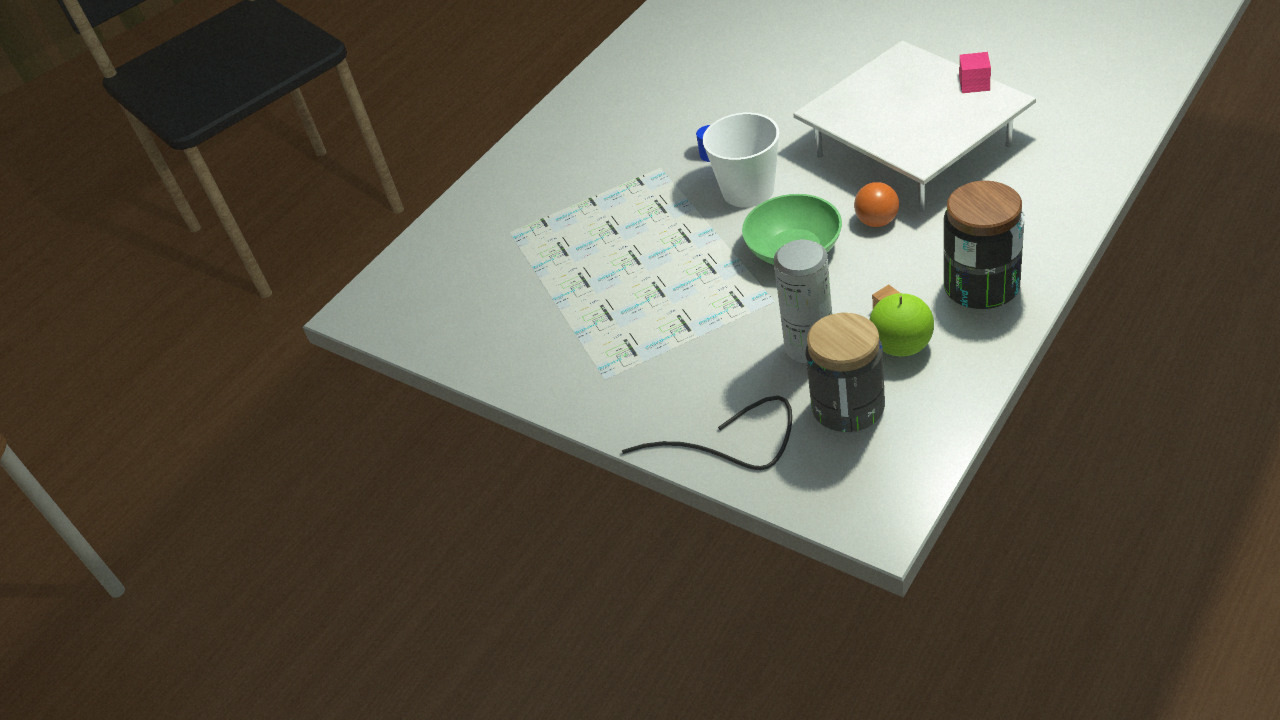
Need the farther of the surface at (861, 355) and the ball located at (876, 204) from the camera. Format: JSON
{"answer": "ball located at (876, 204)"}

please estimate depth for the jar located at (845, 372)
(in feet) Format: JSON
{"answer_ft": 3.9}

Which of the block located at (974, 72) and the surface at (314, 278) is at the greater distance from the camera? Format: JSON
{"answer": "surface at (314, 278)"}

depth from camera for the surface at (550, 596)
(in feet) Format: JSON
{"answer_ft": 7.3}

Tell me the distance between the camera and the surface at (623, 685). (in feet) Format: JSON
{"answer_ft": 6.8}

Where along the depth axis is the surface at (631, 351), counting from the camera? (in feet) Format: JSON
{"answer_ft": 4.5}

